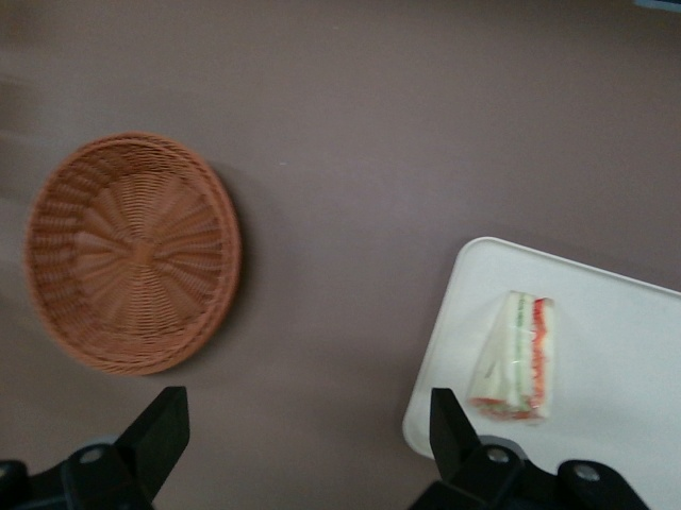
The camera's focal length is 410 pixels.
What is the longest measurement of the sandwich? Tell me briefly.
14.5 centimeters.
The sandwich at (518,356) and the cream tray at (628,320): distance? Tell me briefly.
Roughly 12.6 centimeters.
